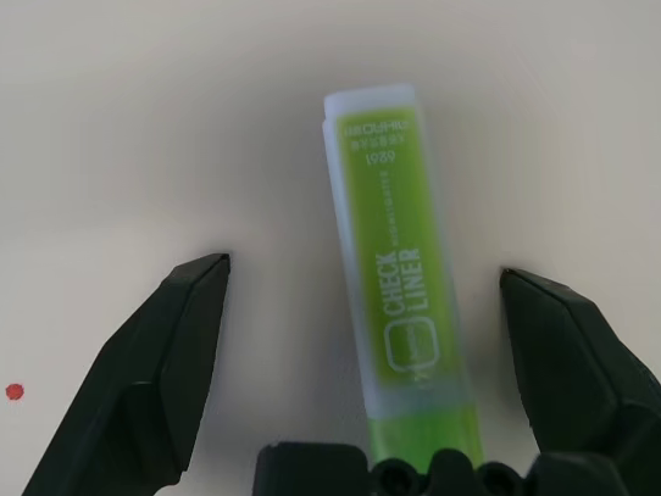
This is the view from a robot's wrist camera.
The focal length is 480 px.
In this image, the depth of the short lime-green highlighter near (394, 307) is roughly 10.2 cm.
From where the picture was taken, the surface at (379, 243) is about 10.4 cm away.
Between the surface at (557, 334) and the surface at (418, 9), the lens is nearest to the surface at (557, 334).
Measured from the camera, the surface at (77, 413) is 6.9 cm away.
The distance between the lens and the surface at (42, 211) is 12.0 cm.
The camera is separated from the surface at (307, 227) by 11.7 cm.
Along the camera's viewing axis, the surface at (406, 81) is 12.0 cm out.
